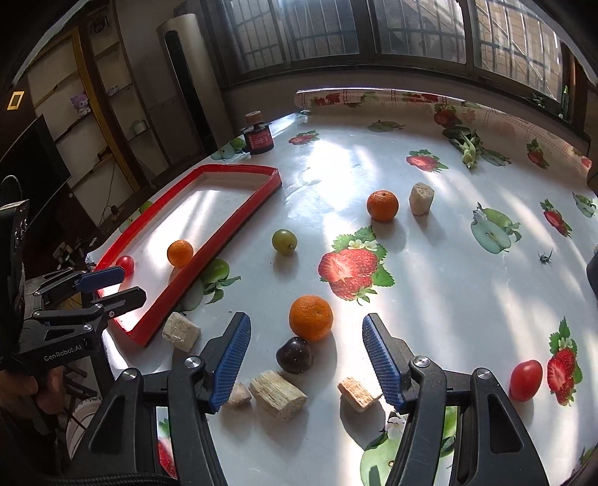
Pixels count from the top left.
Q: What's the green grape at <283, 240>'s width? Use metres. Roughly is fine. Leave out the unit.
A: 0.03
Q: Is the orange at <310, 314> more than 0.064 meters in width? Answer yes or no.
A: No.
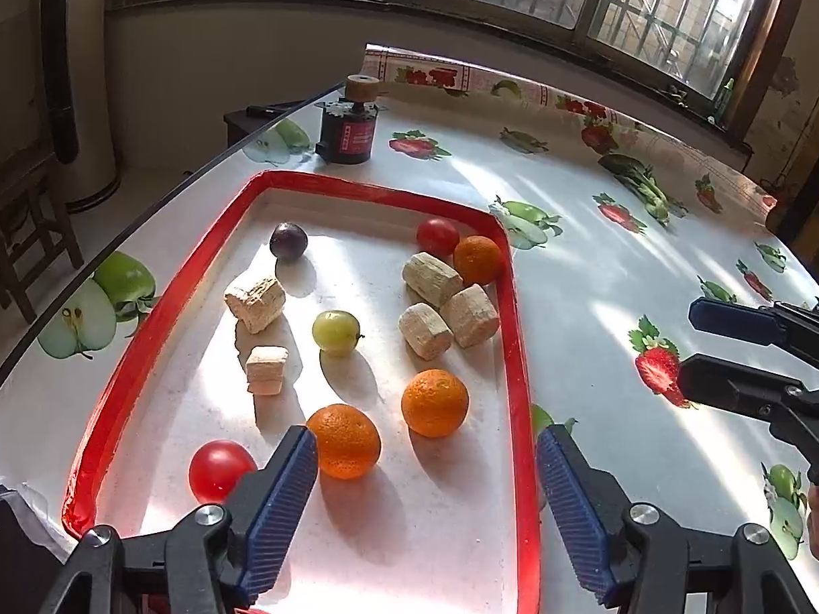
Q: What's the green fruit at <337, 330>'s width? Use metres. Roughly is fine. Leave out the unit.
A: 0.03
